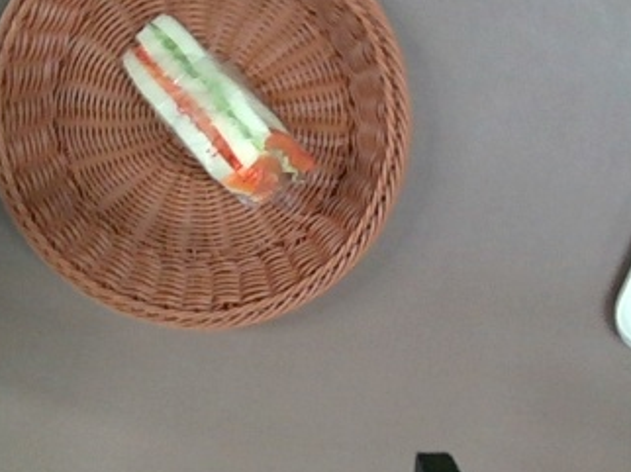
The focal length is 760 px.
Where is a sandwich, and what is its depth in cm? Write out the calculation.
Location: (216, 108)
Edges: (183, 144), (242, 84)
Size in pixels = sqrt((242 - 183)^2 + (144 - 84)^2) = 84 px
Real size: about 5.2 cm
Depth = focal length * real size / size in pixels = 760 * 5.2 / 84 = 47.0 cm
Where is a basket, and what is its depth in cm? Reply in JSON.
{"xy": [79, 226], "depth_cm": 56.7}
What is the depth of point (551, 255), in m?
0.594
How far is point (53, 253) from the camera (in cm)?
54.8
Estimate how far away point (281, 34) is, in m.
0.541
